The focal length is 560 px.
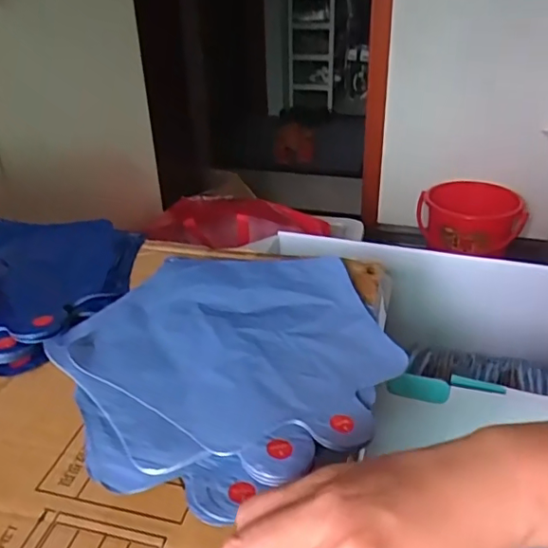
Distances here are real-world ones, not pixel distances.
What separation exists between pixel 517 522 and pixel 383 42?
161.8cm

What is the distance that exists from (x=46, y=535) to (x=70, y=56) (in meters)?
1.116

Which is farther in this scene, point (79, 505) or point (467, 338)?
point (467, 338)

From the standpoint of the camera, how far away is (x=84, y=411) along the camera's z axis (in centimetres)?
37.6

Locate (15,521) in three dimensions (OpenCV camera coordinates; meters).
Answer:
(-0.141, 0.135, 0.308)

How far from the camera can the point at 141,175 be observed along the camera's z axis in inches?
54.54

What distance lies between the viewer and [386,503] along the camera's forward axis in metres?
0.228

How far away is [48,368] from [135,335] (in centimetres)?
6.6

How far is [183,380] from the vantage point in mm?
392

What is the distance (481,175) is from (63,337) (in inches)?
79.88

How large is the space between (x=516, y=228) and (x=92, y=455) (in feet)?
6.493

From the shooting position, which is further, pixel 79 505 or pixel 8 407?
pixel 8 407

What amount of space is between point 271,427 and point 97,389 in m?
0.129

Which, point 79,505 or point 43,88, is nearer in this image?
point 79,505

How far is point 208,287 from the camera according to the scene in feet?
1.635

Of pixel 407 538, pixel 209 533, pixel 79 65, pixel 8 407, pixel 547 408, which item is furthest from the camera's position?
pixel 79 65

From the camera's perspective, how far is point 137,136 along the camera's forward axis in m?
1.308

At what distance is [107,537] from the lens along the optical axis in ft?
0.984

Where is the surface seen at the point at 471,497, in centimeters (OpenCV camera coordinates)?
(8.2, 9.2, 23.4)

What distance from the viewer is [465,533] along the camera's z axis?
0.228m

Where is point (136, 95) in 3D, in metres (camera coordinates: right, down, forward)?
(-0.303, -0.393, 1.241)

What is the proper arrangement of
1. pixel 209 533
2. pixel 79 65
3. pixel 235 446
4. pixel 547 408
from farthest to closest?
pixel 79 65 > pixel 547 408 > pixel 235 446 > pixel 209 533

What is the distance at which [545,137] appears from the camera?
2.050m
